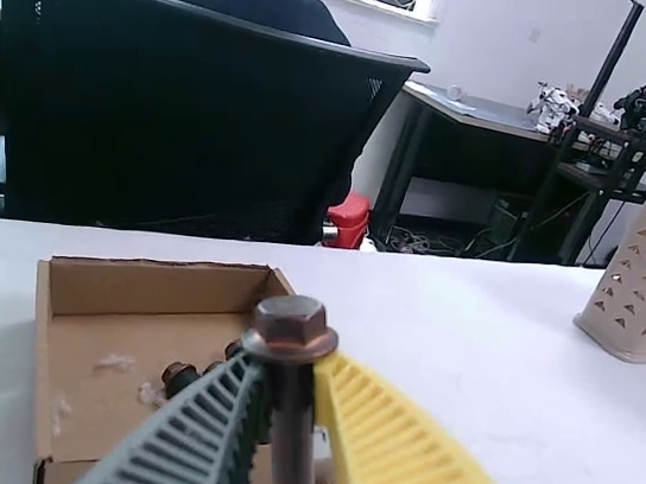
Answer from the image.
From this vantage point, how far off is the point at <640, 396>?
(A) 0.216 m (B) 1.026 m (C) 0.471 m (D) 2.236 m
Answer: C
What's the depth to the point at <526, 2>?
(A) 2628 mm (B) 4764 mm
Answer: A
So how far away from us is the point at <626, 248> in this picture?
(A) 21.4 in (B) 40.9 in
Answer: A
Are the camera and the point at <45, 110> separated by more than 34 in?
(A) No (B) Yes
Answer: A
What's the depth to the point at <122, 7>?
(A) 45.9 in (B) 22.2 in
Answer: B
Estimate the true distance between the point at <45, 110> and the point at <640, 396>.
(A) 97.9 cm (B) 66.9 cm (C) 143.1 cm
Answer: B
